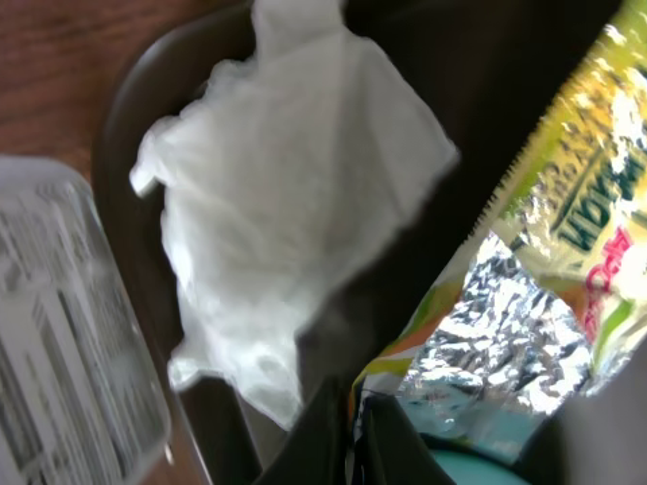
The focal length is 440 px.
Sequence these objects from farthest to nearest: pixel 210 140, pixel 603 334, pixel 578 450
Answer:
1. pixel 578 450
2. pixel 210 140
3. pixel 603 334

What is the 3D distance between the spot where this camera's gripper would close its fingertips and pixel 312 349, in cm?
3.7

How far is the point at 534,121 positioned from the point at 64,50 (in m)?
0.147

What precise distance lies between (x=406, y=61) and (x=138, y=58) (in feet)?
0.270

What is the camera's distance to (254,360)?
126 mm

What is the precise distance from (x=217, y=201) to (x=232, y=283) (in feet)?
0.075

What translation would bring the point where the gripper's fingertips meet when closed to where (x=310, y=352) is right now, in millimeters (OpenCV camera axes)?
(-9, -1, 36)

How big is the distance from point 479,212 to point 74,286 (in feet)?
0.392

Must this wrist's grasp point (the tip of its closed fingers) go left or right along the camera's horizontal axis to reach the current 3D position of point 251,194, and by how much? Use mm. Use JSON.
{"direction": "left", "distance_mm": 24}

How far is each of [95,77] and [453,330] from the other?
0.134 meters

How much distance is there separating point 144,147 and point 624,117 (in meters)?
0.114

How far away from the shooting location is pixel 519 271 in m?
0.092

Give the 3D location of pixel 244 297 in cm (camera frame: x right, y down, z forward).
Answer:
(-2.1, 1.5, 12.3)

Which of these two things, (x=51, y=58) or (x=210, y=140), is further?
(x=51, y=58)

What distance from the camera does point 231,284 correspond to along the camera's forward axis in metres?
0.122

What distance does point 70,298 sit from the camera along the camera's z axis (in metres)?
0.127

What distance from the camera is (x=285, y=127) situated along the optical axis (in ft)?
0.367

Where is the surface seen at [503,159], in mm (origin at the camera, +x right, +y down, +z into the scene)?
(53, -24, 124)

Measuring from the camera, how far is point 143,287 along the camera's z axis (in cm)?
15.1

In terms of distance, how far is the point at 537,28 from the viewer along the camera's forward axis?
117 millimetres

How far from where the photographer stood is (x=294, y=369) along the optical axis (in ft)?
0.408

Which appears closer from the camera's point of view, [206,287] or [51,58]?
[206,287]

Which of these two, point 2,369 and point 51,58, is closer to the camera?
point 2,369

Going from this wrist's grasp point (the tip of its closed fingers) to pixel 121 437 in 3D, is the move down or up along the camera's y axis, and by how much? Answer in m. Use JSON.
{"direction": "down", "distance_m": 0.025}

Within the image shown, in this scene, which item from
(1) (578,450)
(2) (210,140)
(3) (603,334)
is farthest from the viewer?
(1) (578,450)

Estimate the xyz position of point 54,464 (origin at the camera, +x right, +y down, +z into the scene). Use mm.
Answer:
(-65, 54, 110)

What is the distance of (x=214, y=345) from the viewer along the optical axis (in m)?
0.125
